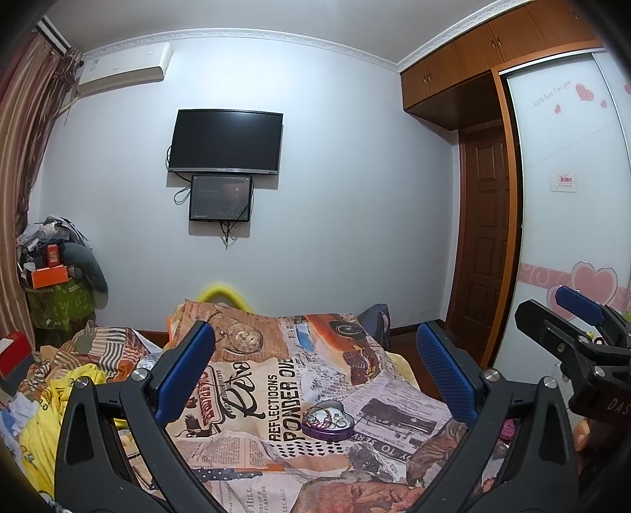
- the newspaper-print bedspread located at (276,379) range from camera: 54 cm
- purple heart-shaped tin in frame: Yes
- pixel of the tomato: Not in frame
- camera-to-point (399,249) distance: 195 cm
